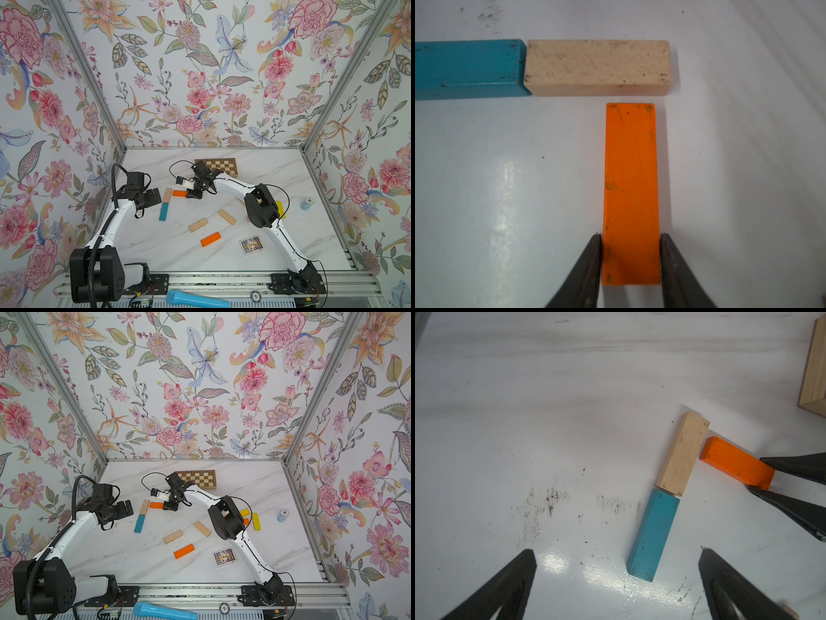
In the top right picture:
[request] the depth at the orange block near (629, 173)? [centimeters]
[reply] 9.3 cm
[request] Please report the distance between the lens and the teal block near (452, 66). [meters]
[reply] 0.101 m
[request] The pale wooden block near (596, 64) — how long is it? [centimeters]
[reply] 8.8 cm
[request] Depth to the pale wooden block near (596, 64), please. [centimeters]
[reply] 10.5 cm
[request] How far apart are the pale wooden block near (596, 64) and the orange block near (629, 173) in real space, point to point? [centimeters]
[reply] 6.5 cm
